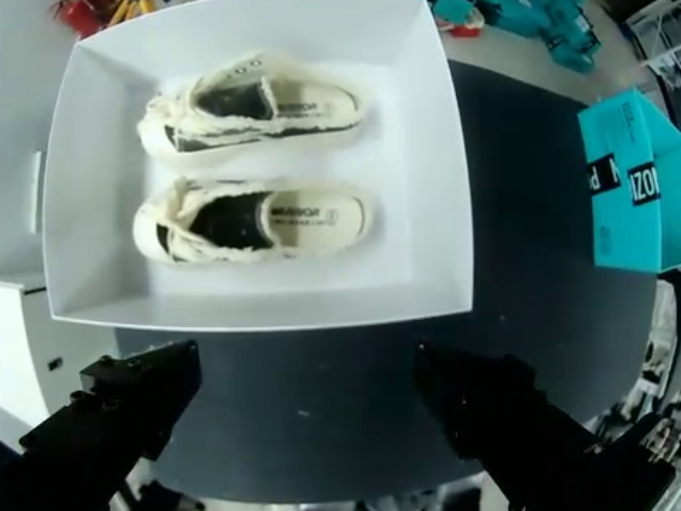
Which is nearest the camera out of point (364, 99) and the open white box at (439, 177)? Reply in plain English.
Out of point (364, 99) and the open white box at (439, 177), closest to the camera is the open white box at (439, 177).
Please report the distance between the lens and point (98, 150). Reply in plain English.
The distance between the lens and point (98, 150) is 251mm.
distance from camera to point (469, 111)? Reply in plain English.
The camera sees point (469, 111) at a depth of 363mm.
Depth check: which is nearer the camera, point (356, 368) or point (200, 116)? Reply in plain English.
Comparing how far point (356, 368) and point (200, 116) are from the camera, the nearer is point (200, 116).
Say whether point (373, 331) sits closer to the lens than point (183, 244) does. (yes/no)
no
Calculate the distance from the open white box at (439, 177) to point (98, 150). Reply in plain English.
The open white box at (439, 177) and point (98, 150) are 381mm apart.
